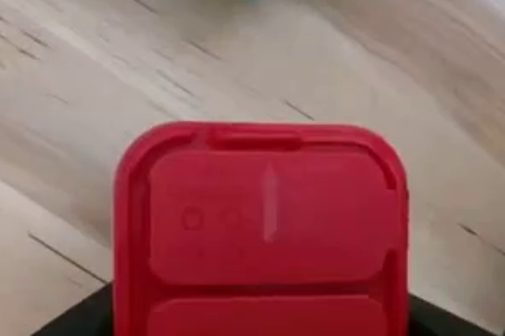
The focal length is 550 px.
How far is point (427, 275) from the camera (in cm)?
18.0
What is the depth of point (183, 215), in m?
0.084
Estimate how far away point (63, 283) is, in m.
0.163
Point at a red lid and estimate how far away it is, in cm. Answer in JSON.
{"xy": [260, 212], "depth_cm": 8.5}
